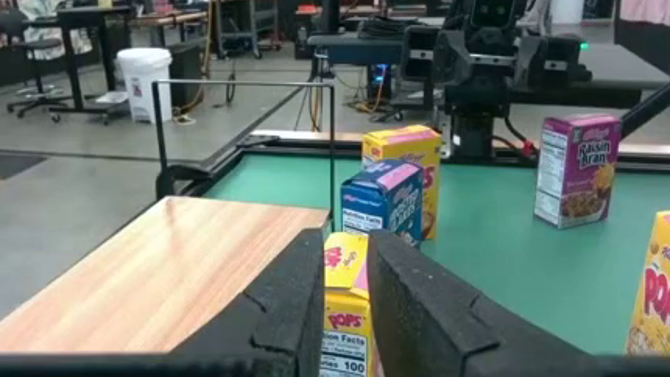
[request] I need the depth offset of pixel x=28, y=225 relative to pixel x=342, y=17, please.
A) 1.17 m B) 0.67 m
[reply] A) 1.17 m
[request] Roughly how much farther back than pixel x=117, y=137 is pixel x=7, y=58?
A) 4.50 m B) 1.34 m C) 2.46 m
[reply] B) 1.34 m
[request] What's the depth of pixel x=647, y=290 in this frame?
A) 0.72 m B) 0.36 m C) 1.43 m D) 2.87 m
[reply] B) 0.36 m
[request] Pixel x=437, y=310 is less than 0.09 m from camera, true?
A) Yes B) No
[reply] A) Yes
